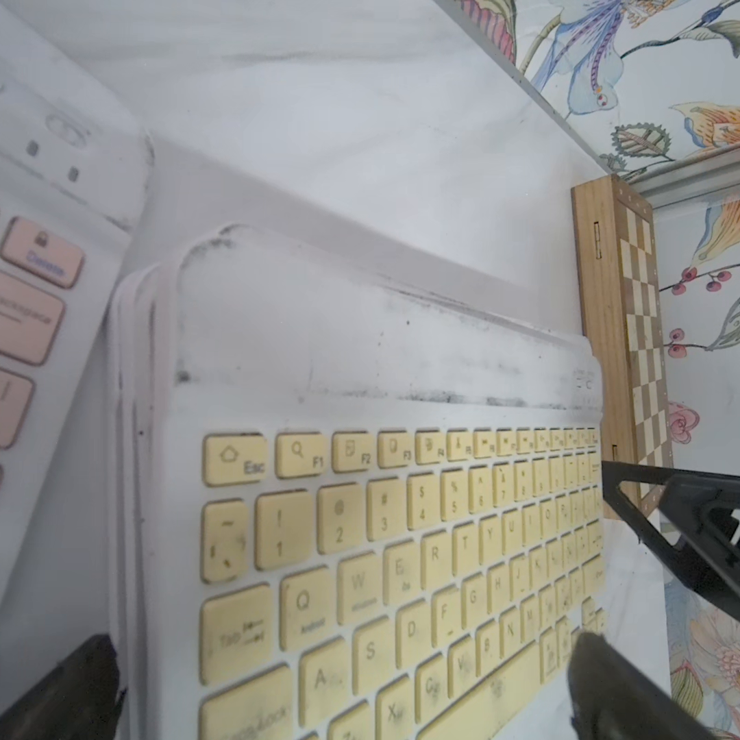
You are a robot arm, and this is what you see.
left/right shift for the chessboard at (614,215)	20 cm right
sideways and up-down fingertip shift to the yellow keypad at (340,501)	0 cm left; 2 cm up
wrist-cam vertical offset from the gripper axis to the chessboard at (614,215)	5 cm up
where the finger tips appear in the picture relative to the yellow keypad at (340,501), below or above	below
